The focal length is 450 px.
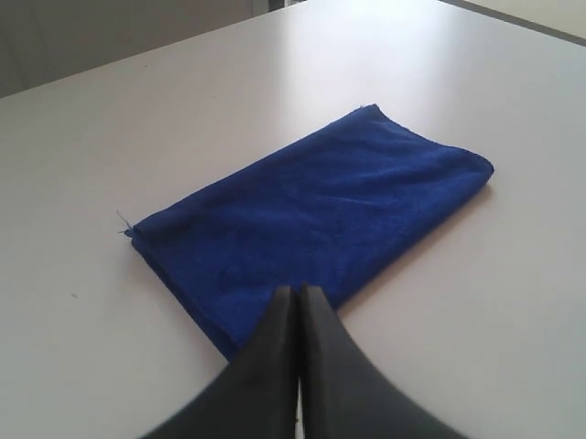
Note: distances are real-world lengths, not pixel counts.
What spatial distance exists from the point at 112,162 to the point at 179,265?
183mm

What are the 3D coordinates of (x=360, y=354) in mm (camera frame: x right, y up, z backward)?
(13, -29, -84)

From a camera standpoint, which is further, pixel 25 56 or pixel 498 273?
pixel 25 56

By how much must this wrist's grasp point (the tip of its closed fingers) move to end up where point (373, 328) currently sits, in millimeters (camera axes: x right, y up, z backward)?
(54, -57, -190)

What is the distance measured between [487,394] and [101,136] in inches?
17.73

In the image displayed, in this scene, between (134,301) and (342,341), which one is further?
(134,301)

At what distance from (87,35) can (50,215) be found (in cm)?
38.3

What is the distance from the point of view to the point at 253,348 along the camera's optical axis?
0.279 feet

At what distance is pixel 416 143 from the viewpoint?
470 mm

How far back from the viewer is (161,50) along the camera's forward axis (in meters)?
0.705

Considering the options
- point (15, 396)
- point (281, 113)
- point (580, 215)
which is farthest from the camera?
point (281, 113)

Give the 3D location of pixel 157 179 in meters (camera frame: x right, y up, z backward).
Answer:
(-0.132, 0.019, -0.444)

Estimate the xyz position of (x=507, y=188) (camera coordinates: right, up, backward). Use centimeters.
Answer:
(20.1, 1.0, -42.2)

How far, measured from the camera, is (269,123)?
0.523 m

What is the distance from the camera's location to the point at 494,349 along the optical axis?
29.5 cm

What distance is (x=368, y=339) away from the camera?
303 millimetres

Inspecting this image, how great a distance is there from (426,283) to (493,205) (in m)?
0.119

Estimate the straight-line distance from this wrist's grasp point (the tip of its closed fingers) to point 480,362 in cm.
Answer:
21.8

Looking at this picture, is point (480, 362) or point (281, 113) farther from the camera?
point (281, 113)

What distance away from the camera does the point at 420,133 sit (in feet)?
1.642

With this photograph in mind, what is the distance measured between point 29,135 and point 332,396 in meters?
0.556

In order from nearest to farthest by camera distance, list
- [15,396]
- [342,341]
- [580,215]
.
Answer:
[342,341]
[15,396]
[580,215]

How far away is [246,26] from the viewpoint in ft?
2.546

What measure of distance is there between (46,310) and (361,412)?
12.91 inches

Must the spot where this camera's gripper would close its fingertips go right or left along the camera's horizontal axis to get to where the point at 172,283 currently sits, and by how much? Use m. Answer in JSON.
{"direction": "left", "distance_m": 0.091}

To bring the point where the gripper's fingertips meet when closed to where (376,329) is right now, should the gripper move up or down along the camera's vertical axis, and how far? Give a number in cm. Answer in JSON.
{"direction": "down", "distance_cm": 5.7}

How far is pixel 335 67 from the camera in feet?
2.088
